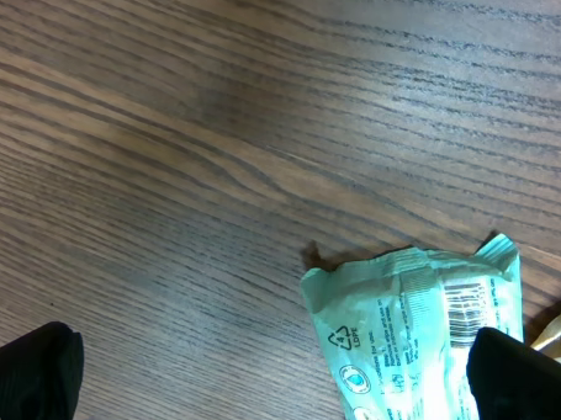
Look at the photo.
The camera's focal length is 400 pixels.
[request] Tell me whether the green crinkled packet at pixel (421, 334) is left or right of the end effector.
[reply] Right.
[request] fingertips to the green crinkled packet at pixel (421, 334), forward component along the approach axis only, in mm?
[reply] 39 mm.
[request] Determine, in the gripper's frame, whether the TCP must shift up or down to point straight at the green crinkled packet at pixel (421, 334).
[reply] Down.
